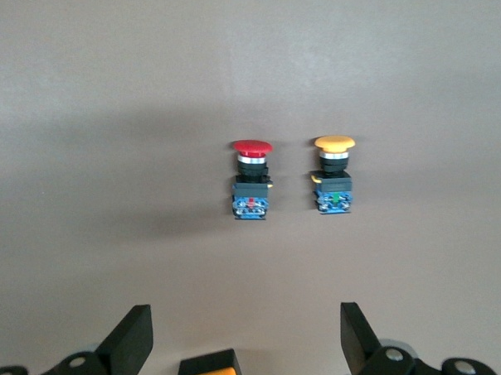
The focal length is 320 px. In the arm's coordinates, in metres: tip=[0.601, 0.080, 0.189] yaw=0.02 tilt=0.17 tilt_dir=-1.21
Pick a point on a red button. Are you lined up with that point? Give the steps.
Red button: at (251, 180)
Where the gripper would land: (244, 206)
Error right in the picture ≈ 0.008 m
Error up in the picture ≈ 0.026 m
Picture right, in the arm's axes = (cos(yaw), sin(yaw)) = (cos(0.02), sin(0.02)) = (1.000, 0.020)
Picture up, in the arm's axes = (-sin(yaw), cos(yaw)) = (-0.020, 1.000)
Move = error right × picture right + error up × picture up = 0.008 × (1.000, 0.020) + 0.026 × (-0.020, 1.000) = (0.007, 0.026) m
Target = tip + move = (0.601, 0.080) + (0.007, 0.026) = (0.608, 0.106) m
Length of the move = √(0.007² + 0.026²) = 0.027 m
Lined up (within 0.02 m)? 0.027 ≥ 0.02, so no
